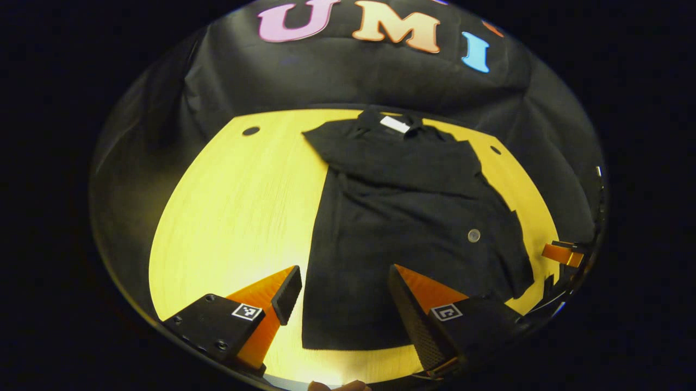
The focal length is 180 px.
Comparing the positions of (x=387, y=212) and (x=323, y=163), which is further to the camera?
(x=323, y=163)

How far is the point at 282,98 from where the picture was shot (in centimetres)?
56.0

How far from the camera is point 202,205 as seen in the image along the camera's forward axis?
0.772 ft

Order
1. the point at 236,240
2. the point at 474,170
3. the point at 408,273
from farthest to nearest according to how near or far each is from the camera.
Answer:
1. the point at 474,170
2. the point at 236,240
3. the point at 408,273

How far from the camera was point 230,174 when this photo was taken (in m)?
0.287

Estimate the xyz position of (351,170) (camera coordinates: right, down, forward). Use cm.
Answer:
(0.6, -5.1, 28.4)

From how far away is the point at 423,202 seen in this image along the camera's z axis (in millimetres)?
254

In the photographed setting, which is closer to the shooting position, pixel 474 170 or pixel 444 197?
pixel 444 197

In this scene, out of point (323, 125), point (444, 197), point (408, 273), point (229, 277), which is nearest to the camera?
point (408, 273)

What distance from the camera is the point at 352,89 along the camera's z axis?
0.552 m

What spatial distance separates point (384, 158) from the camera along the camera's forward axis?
315mm

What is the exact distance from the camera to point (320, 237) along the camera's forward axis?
0.221 metres

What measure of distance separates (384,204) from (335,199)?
7.3cm

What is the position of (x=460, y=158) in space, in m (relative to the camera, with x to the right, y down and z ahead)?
(0.265, -0.105, 0.336)

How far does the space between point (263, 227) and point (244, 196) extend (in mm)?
82

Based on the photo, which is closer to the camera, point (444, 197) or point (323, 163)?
point (444, 197)

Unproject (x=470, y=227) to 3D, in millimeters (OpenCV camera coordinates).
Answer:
(200, 56, 227)

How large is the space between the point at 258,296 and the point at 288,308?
0.093 feet

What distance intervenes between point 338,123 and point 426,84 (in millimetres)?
474

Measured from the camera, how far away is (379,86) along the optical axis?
1.769 feet

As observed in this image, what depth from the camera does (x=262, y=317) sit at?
0.061 m

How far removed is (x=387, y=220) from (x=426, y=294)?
0.515 ft

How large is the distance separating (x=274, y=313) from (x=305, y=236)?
0.497 ft
